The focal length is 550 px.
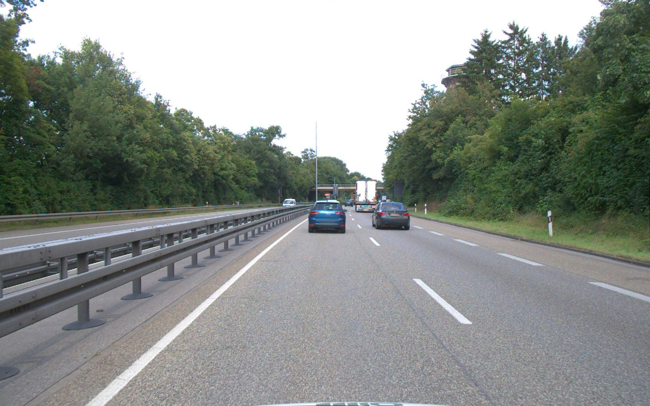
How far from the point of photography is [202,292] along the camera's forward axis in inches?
350

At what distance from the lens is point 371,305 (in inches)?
320

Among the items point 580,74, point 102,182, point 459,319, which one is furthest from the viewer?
point 102,182

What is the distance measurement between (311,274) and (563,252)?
9502 mm

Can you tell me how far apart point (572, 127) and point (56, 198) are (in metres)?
33.0

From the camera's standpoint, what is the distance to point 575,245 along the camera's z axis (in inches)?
737

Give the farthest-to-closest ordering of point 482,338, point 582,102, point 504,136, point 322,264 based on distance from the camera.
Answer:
point 504,136
point 582,102
point 322,264
point 482,338

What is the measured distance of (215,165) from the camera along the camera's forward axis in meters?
76.9

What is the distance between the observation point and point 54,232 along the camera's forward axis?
2832cm

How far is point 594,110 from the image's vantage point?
81.4ft

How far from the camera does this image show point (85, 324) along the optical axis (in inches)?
263

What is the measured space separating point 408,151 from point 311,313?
5768 centimetres

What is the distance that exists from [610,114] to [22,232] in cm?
2828

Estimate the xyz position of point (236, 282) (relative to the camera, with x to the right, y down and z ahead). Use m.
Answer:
(-1.74, 1.46, 10.09)

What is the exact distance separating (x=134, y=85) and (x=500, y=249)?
4269cm

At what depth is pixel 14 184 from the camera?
110 ft

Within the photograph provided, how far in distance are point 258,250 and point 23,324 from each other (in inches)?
456

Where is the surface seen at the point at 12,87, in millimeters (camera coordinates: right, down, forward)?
(-20802, -6977, 35707)

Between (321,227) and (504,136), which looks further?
(504,136)

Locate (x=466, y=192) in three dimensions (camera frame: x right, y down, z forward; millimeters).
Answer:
(12244, -595, 49118)

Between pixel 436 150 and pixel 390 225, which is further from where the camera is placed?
pixel 436 150

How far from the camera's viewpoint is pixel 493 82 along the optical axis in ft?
205

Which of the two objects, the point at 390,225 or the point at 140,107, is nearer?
the point at 390,225
